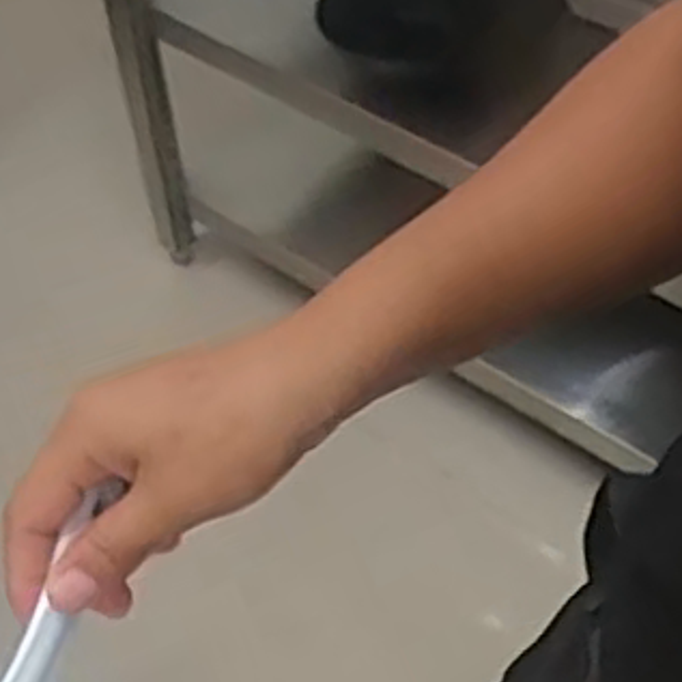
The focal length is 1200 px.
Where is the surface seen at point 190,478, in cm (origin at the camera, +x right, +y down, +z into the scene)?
(-4.4, 4.1, 36.7)

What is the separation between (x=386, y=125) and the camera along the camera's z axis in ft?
4.27

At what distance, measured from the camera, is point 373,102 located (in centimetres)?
127.5

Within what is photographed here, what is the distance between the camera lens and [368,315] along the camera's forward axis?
15.29 inches

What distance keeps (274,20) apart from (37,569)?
1.33m

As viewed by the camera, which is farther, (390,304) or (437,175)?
(437,175)

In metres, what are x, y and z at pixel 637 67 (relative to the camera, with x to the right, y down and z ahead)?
(0.100, -0.092, 0.397)

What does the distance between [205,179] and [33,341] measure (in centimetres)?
32.7

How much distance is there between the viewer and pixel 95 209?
1.82 metres

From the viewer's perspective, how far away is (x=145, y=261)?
5.830 ft

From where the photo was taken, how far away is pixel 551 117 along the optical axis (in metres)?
0.41

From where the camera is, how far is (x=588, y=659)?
0.37 meters

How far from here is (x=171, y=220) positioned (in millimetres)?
1654

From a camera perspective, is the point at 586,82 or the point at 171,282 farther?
the point at 171,282

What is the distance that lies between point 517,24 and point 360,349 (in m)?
1.02

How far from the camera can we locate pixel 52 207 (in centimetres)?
186.0

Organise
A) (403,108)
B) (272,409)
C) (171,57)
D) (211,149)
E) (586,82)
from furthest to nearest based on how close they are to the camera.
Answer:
(211,149)
(171,57)
(403,108)
(586,82)
(272,409)

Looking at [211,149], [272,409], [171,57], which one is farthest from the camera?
[211,149]

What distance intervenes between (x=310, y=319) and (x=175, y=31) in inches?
47.31

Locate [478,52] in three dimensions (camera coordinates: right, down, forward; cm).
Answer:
(15.1, -31.7, 131.2)

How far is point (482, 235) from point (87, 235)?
1477mm

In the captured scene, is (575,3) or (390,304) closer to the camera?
(390,304)

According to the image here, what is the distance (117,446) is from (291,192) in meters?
1.53
